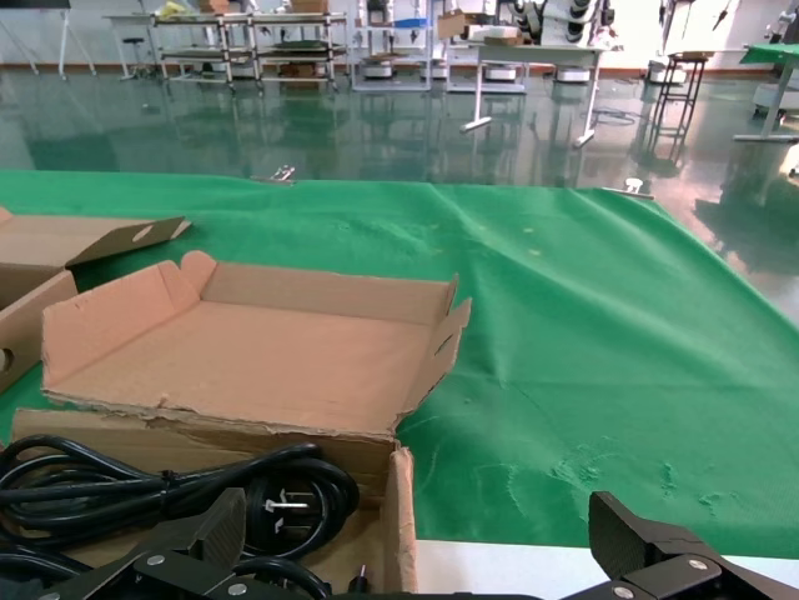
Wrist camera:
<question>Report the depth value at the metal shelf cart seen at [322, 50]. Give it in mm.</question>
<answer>4492 mm</answer>
